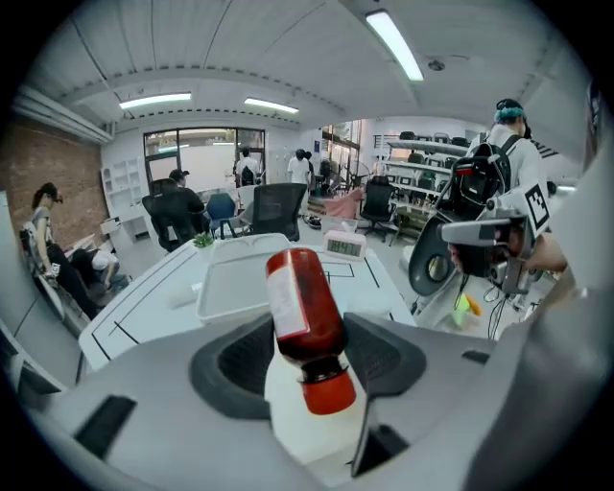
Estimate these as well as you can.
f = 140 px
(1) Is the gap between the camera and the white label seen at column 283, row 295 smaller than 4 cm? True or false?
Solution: False.
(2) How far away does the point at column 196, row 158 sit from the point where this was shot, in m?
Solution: Around 2.885 m.
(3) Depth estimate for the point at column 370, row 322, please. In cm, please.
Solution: Estimated at 7.1 cm.
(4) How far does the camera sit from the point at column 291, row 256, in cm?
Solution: Roughly 9.8 cm.
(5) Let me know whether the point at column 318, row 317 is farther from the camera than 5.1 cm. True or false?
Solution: True.
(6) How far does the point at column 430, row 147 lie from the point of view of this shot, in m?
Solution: Depth: 1.885 m.
